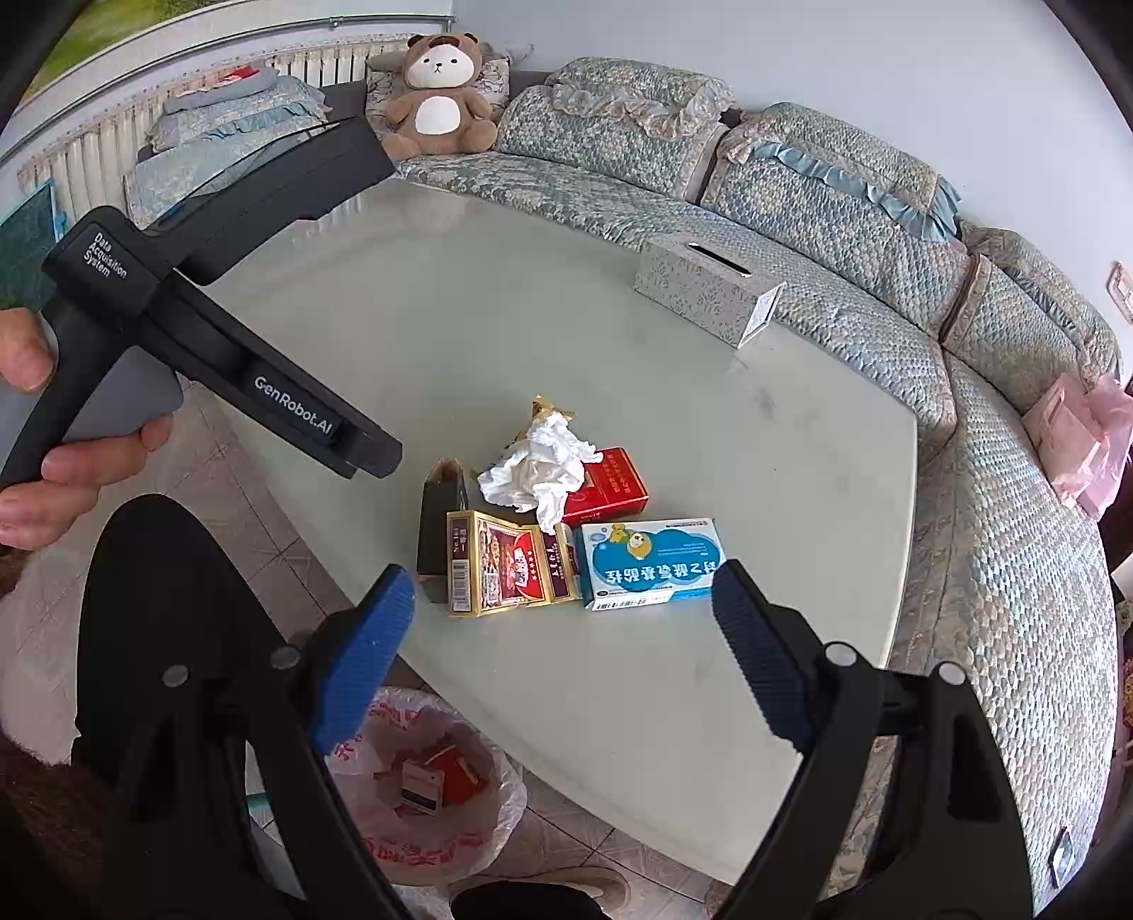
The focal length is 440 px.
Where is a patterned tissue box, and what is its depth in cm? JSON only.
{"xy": [702, 282], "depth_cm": 53.7}
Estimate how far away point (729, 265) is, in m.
0.545
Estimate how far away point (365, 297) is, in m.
0.542
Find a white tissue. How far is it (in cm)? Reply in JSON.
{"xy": [537, 474], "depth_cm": 30.6}
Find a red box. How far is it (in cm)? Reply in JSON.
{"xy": [611, 493], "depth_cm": 33.9}
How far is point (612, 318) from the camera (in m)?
0.560
